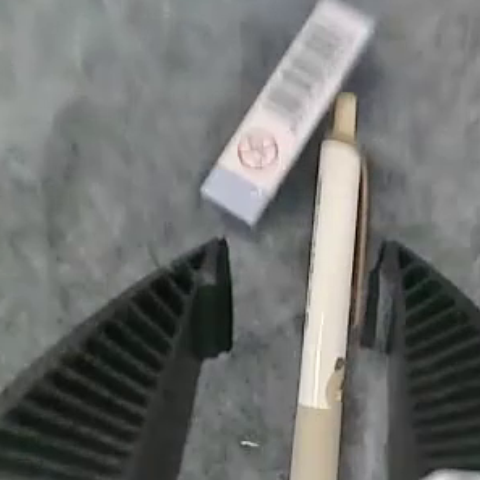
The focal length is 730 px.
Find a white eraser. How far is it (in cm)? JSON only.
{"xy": [288, 110], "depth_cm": 18.0}
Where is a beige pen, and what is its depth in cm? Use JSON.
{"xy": [325, 273], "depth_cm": 17.2}
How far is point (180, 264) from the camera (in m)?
0.124
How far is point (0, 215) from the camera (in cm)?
19.3
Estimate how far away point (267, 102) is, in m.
0.180
